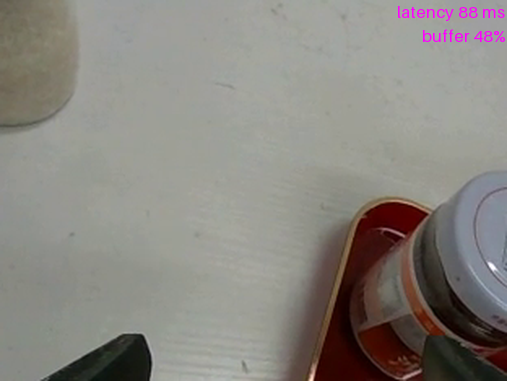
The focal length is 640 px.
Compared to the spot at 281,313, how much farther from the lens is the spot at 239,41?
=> Approximately 2.9 inches.
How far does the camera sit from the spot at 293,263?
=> Approximately 11.9 inches.
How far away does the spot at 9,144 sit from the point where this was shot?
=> Approximately 11.5 inches.
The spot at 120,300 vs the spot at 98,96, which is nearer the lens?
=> The spot at 120,300.
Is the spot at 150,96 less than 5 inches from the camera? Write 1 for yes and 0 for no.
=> 0
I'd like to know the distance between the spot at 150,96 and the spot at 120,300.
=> Approximately 4.2 inches.
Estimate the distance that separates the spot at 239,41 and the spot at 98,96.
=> Approximately 3.4 inches.
